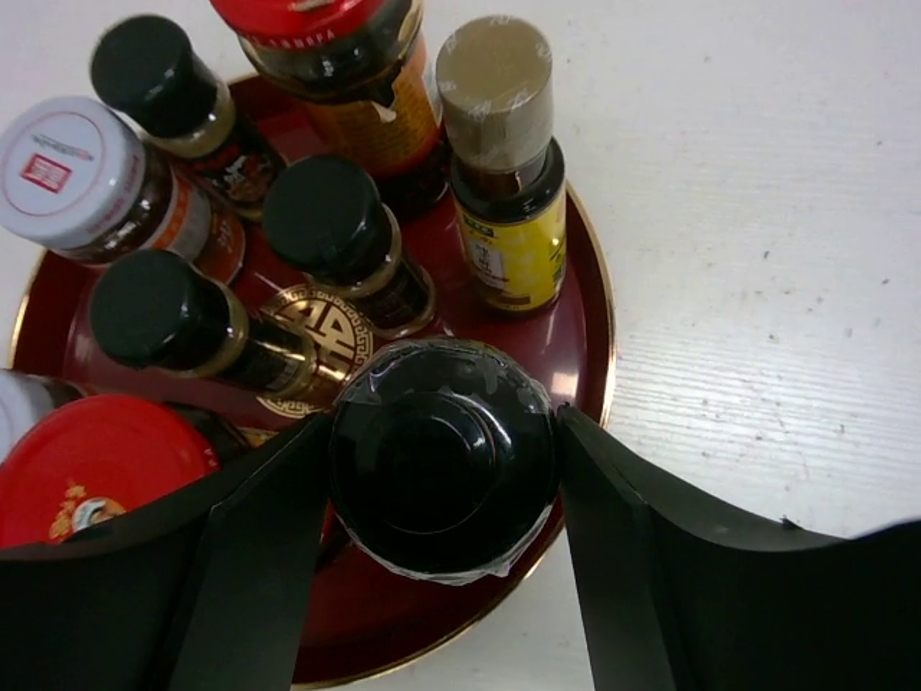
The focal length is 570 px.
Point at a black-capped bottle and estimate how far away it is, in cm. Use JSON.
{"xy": [439, 475], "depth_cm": 11.7}
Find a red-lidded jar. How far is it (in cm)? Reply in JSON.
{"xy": [346, 58], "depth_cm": 17.9}
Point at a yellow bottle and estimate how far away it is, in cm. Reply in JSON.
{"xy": [511, 238], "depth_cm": 18.4}
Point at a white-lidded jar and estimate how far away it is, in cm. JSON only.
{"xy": [65, 166], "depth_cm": 21.5}
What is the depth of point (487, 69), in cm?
13.1
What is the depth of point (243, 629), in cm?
8.9
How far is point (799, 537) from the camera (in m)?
0.064
